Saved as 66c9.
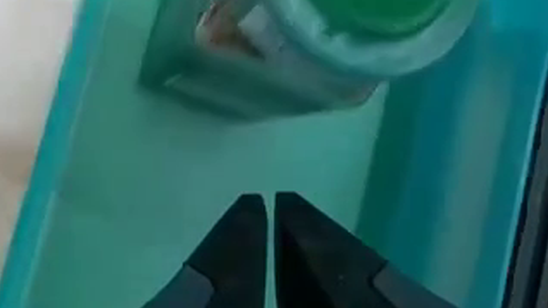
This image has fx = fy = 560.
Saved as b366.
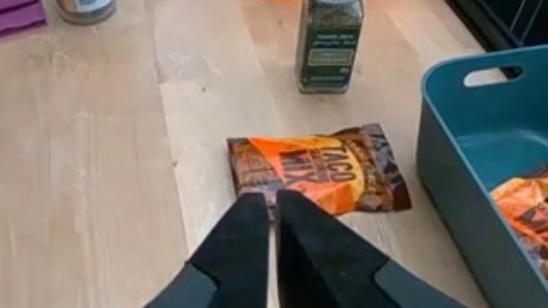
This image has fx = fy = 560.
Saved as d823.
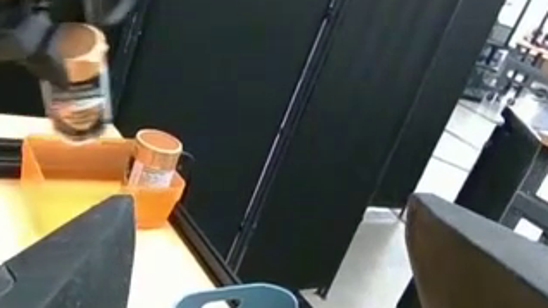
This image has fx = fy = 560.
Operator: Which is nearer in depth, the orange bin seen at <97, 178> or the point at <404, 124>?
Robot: orange bin seen at <97, 178>
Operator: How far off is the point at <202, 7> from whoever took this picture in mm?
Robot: 1409
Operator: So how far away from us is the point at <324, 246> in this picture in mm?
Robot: 2189
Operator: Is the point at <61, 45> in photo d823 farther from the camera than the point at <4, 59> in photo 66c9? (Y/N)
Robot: Y.
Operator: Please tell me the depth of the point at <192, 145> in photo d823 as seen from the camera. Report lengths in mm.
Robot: 1610
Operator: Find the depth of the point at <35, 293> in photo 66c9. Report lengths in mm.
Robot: 170
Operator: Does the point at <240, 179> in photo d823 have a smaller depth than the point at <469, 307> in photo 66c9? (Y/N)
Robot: N.
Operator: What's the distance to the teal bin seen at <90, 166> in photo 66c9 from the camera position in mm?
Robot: 176
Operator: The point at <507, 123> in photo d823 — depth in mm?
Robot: 1680
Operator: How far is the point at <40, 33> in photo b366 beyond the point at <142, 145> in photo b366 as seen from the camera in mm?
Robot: 83
